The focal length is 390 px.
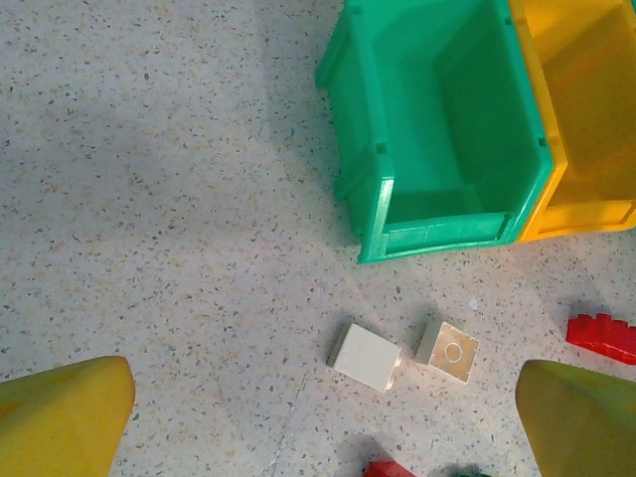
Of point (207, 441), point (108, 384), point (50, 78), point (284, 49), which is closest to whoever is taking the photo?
point (108, 384)

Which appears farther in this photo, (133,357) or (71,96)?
(71,96)

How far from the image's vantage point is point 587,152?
333 mm

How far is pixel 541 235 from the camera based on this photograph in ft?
0.93

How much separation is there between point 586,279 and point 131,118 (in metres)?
0.38

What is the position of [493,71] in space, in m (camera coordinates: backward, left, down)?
(-0.269, -0.123, -0.117)

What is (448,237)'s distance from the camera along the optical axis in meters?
0.26

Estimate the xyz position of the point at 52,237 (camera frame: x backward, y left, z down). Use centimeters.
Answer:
(-23.1, 16.0, -0.1)

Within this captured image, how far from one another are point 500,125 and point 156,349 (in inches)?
10.63

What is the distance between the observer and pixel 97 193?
24.3 cm

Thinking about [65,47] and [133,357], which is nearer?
[133,357]

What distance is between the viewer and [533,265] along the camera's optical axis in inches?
12.46

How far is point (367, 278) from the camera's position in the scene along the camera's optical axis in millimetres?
277

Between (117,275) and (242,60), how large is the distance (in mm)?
179

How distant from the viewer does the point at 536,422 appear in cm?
8.5

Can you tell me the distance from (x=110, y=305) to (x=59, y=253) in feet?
0.14

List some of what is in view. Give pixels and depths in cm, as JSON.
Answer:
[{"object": "green bin", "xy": [447, 129], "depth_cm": 32.2}, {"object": "orange-yellow bin", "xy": [586, 109], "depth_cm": 33.0}]

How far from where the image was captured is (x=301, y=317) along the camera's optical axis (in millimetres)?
259
